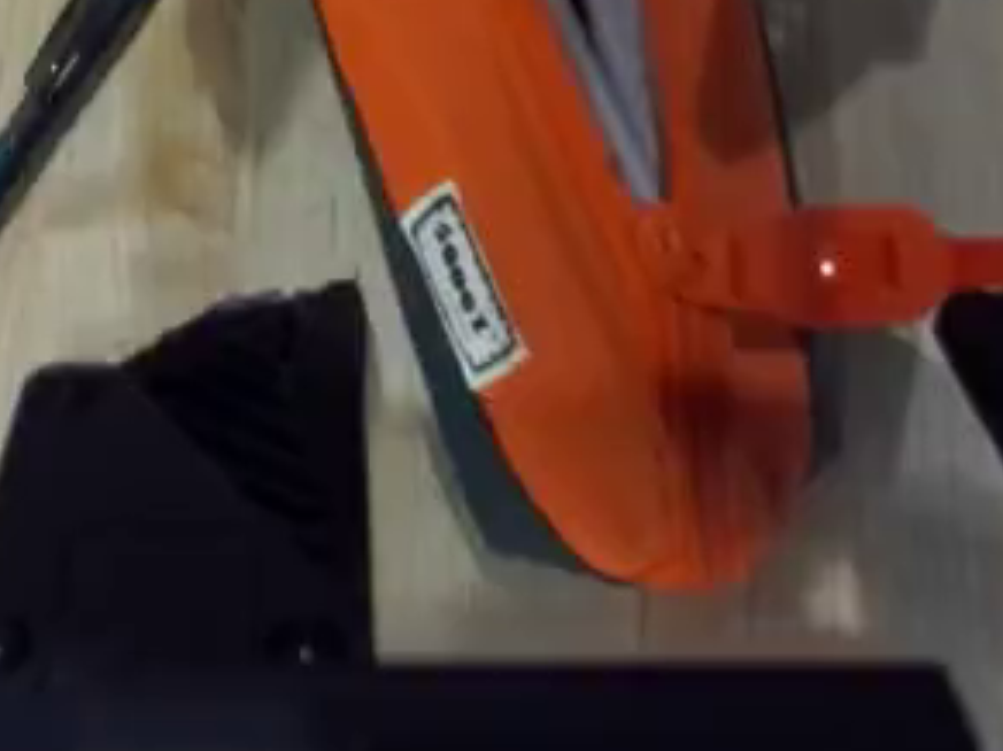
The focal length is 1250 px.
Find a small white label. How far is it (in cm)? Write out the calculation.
Position in the image: (487, 342)
Edges: (422, 196), (502, 376)
Apparent size = sqrt((502 - 422)**2 + (376 - 196)**2) = 197 px
Actual size ~ 3.6 cm
Depth = focal length * actual size / apparent size = 1250 * 3.6 / 197 = 22.8 cm
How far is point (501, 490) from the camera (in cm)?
25.4
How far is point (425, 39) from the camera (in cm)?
22.1
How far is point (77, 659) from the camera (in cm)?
12.9
